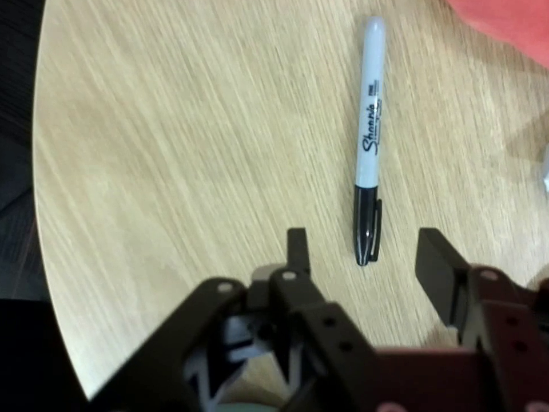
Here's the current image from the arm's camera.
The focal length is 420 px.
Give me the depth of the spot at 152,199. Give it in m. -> 0.256 metres.
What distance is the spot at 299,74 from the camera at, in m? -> 0.218 metres.
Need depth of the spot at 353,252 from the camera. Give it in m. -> 0.252 metres.
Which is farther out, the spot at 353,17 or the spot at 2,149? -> The spot at 2,149.
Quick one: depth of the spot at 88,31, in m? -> 0.225 metres.
